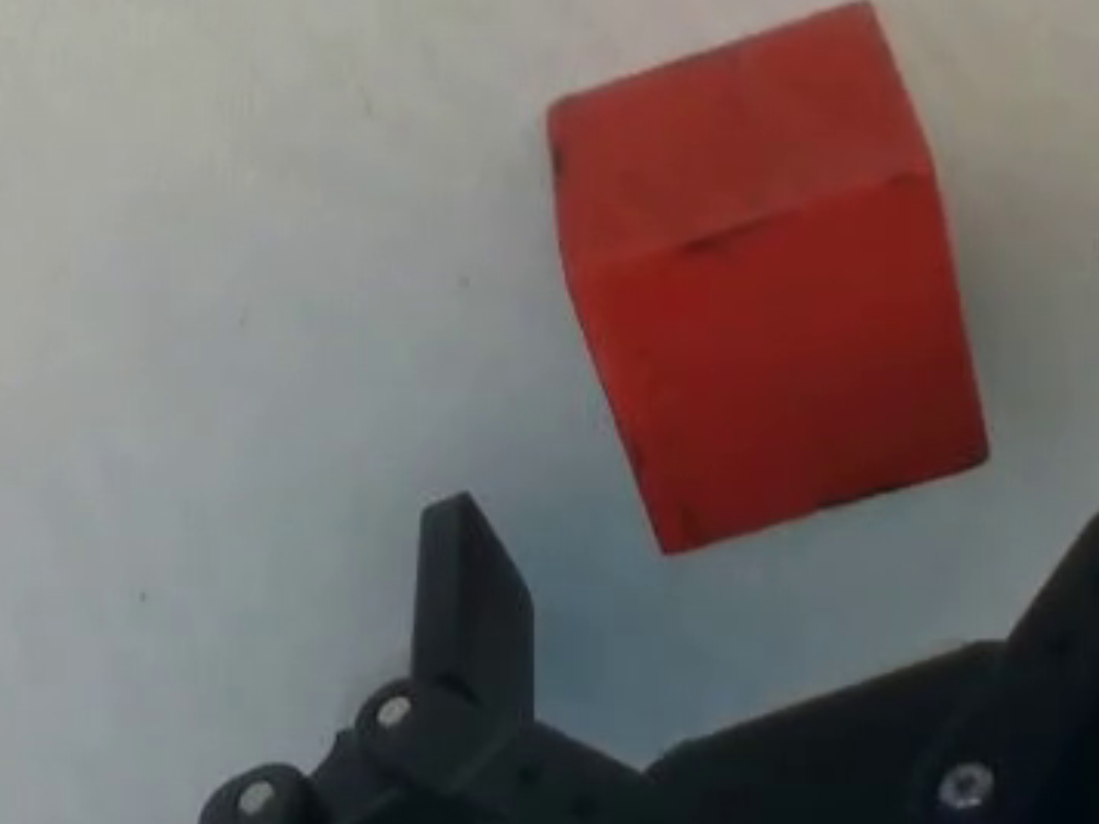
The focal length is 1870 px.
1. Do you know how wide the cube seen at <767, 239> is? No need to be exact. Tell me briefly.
About 48 mm.
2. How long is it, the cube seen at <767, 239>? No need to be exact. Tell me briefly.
Looks like 68 mm.
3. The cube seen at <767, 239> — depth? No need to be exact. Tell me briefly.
About 240 mm.
